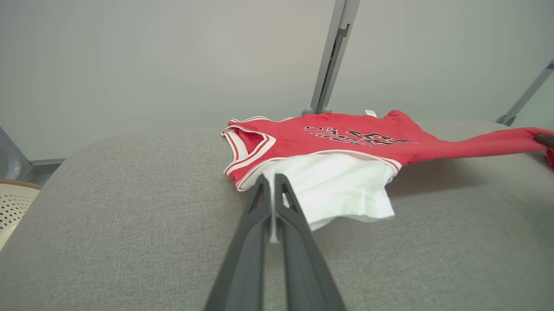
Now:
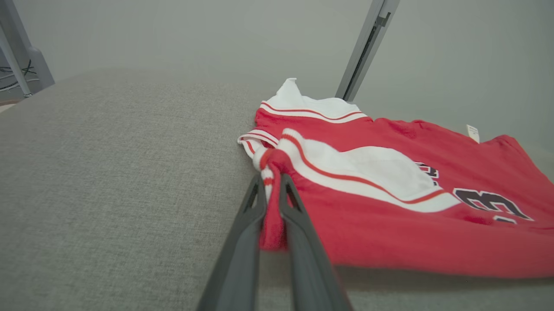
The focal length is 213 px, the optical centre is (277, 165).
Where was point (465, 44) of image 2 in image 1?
[417, 39]
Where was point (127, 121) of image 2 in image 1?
[162, 221]
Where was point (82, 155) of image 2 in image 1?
[144, 276]
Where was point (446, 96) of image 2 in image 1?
[407, 86]
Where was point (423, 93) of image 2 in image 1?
[388, 87]
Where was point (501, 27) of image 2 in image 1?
[446, 18]
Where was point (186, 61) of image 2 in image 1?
[159, 102]
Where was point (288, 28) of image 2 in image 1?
[257, 53]
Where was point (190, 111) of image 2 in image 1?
[212, 190]
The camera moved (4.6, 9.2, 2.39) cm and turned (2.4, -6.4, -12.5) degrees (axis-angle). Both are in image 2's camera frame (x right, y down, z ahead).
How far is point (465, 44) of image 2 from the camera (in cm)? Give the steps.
Match in image 1: (417, 39)
Lens distortion: too large to triangulate
Depth ~ 59.1 cm
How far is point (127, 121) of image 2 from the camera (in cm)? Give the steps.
Match in image 1: (162, 221)
Lens distortion: small
Corrected for the turn = (162, 221) rotated by (-2.4, 6.4, 12.5) degrees = (180, 205)
Disparity in y = 205 - 121 = 84 px
Pixels from centre = 205 - 165 = 40 px
Depth = (focal length * move down - pixels from centre * move ahead) / disparity = (213 * 9.2 - 40 * 2.39) / 84 = (1959.6 - 95.6) / 84 = 1864 / 84 = 22.2 cm
